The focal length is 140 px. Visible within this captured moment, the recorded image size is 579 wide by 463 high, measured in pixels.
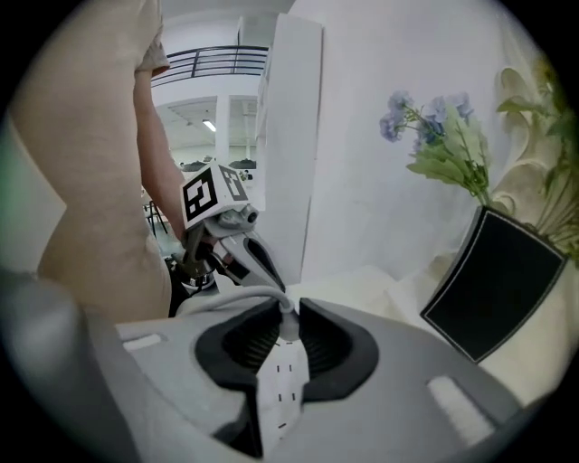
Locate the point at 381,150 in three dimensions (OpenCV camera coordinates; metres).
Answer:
(0.246, -0.215, 0.297)

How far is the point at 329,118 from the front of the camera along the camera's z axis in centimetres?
49.3

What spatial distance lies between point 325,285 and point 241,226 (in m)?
0.21

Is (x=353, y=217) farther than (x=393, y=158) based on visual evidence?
Yes

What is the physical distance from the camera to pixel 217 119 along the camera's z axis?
1.98m

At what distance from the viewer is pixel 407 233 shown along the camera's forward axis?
0.840 ft

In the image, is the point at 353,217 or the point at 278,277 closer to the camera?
the point at 278,277

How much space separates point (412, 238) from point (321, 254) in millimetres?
466

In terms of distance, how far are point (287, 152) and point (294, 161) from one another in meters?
0.06

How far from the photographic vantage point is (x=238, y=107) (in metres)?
2.37

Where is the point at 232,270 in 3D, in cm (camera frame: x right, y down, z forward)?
(-7.1, 5.0, 15.7)

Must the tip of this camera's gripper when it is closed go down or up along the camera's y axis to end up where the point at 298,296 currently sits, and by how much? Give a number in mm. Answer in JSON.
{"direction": "down", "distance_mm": 72}

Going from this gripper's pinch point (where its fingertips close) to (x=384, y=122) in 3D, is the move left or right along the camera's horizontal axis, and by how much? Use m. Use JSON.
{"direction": "right", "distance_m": 0.151}

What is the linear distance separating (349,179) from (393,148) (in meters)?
0.19

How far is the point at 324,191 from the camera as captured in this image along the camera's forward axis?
618 mm

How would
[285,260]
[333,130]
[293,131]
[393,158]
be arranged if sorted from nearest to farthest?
[393,158], [333,130], [293,131], [285,260]

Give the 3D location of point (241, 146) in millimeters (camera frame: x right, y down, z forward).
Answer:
(-1579, -2702, 3885)

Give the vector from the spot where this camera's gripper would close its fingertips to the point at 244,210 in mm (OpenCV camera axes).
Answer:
(-56, -81, 78)

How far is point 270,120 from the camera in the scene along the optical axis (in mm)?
540

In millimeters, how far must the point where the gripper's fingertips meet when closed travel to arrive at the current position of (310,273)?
762

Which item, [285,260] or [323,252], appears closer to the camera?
[323,252]

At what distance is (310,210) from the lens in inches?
30.77

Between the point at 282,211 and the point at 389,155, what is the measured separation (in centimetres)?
57.0

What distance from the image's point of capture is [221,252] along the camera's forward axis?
15.5 cm

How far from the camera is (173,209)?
0.17 meters

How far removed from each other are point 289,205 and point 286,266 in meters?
0.44

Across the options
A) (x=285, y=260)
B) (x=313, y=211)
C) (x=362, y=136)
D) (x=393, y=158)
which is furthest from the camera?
(x=285, y=260)
